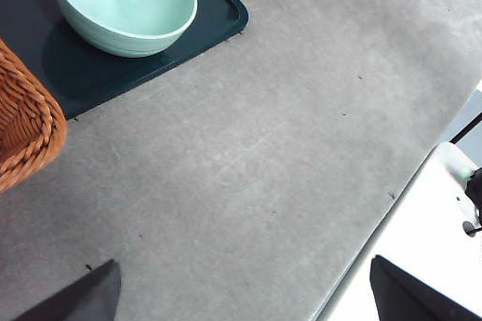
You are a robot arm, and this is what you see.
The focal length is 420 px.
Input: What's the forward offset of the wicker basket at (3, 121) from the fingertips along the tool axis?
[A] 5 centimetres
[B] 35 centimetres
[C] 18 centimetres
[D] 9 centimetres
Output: [C] 18 centimetres
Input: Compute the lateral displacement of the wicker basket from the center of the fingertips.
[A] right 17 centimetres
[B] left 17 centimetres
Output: [B] left 17 centimetres
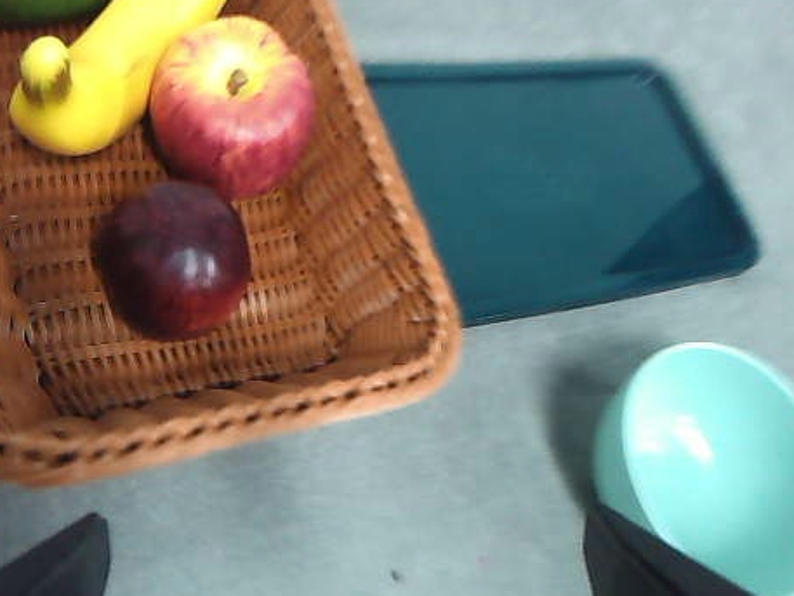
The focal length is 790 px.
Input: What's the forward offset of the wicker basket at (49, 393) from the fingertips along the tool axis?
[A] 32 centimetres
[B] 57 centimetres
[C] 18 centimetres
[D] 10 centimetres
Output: [C] 18 centimetres
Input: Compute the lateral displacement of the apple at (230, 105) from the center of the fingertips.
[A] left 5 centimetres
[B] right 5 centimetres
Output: [A] left 5 centimetres
